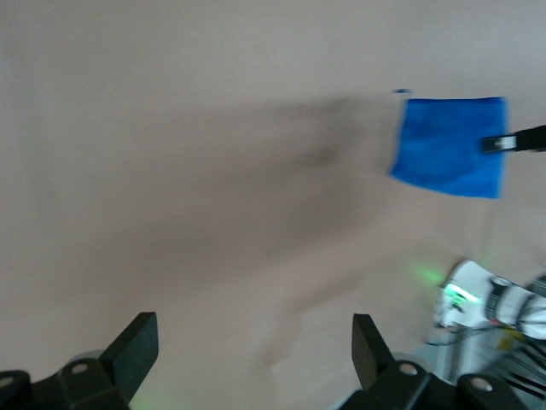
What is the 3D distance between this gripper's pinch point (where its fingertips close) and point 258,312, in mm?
531

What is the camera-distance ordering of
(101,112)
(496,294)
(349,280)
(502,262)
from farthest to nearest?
(502,262)
(496,294)
(349,280)
(101,112)

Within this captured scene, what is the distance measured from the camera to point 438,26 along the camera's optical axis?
687 mm

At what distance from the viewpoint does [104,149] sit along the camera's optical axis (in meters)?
0.46

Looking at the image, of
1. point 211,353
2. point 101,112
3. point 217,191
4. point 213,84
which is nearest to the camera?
point 101,112

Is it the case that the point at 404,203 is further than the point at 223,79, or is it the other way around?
the point at 404,203

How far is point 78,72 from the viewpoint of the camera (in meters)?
0.42

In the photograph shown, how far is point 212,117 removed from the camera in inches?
20.38

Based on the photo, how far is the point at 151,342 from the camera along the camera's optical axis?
147mm

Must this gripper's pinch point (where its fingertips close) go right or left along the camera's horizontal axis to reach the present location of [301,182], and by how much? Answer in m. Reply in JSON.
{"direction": "right", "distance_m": 0.060}

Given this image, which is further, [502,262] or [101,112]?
[502,262]

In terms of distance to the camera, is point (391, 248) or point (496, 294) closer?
point (391, 248)

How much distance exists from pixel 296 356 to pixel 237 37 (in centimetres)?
66.8

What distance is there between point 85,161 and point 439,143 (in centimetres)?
50.5

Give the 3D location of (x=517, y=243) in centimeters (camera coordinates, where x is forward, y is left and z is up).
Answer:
(114.2, -84.2, -12.3)

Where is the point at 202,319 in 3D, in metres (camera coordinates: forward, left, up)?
(0.614, 0.136, -0.205)

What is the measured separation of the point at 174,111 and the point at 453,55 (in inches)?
24.76

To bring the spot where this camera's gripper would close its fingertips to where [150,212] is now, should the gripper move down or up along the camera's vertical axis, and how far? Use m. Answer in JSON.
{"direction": "up", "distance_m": 0.057}

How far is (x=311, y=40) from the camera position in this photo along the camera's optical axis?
560mm

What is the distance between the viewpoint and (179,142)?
0.50 meters

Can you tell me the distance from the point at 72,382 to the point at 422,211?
852 millimetres

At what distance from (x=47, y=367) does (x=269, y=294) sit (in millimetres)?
384

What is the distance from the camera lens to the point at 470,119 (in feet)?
1.51

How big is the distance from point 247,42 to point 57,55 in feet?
0.85

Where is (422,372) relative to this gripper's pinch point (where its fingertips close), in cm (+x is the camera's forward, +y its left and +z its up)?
(-6.0, -5.7, 1.0)

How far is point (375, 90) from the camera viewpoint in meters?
0.66

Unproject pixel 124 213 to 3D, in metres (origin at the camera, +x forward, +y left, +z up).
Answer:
(0.495, 0.227, -0.007)
